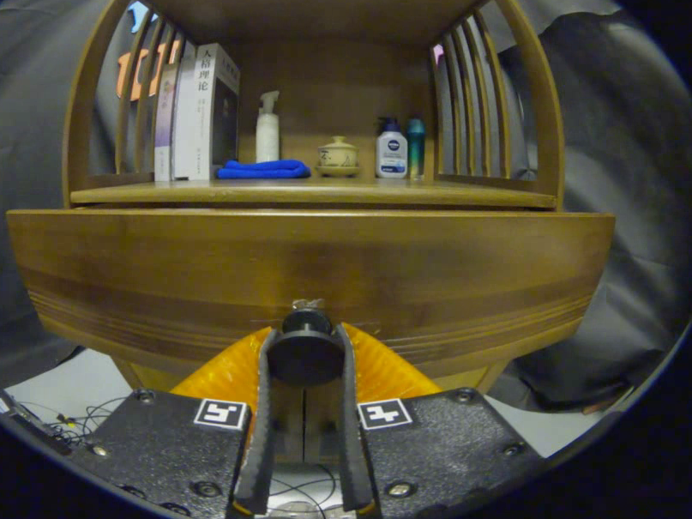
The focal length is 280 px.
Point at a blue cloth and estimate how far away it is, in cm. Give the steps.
Pixel: (287, 169)
Edges: (218, 169), (309, 168)
Size in pixels = sqrt((309 - 218)**2 + (169 - 168)**2) = 91 px
Real size ~ 14.2 cm
Distance = focal length * real size / size in pixels = 280 * 14.2 / 91 = 43.7 cm
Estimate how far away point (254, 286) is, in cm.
13.7
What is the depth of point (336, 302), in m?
0.139
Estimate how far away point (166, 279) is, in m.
0.136
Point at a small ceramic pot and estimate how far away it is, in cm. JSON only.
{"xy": [340, 152], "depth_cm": 47.4}
